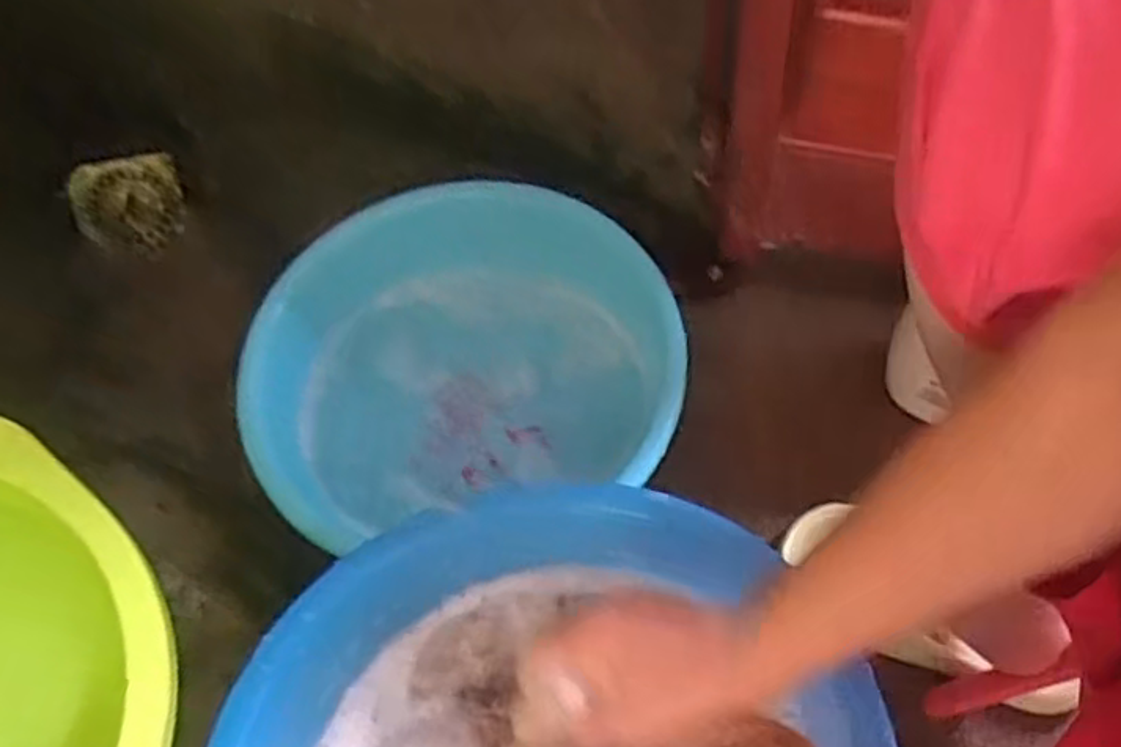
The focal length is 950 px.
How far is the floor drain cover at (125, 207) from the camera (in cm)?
97.2
